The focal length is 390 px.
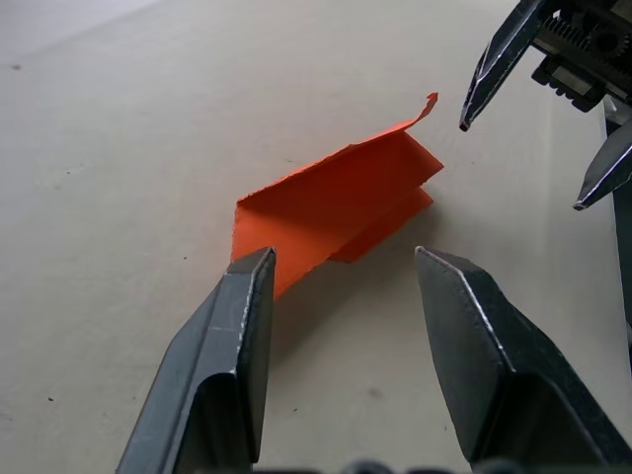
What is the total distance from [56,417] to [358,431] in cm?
9.4

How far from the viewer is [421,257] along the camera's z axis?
98mm

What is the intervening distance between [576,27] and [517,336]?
162 mm

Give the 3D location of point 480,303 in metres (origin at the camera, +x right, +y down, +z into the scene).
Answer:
(0.029, 0.012, 0.068)

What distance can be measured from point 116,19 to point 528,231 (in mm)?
275

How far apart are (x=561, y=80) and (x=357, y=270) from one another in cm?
12.8

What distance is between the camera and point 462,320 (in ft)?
0.236

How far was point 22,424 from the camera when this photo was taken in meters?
0.110

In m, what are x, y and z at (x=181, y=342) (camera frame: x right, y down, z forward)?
(-0.022, 0.017, 0.063)

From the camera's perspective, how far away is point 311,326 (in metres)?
0.153

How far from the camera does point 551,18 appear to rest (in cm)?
16.3

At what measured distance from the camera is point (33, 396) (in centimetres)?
11.4

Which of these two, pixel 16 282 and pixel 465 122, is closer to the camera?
pixel 16 282

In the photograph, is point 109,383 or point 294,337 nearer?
point 109,383

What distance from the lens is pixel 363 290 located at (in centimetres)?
16.8

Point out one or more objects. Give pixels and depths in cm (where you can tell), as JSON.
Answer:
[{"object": "bench", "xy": [129, 118], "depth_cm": 19.0}, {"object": "paper", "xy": [336, 202]}]

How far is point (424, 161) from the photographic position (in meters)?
0.190

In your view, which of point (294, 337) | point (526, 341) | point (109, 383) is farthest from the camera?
point (294, 337)
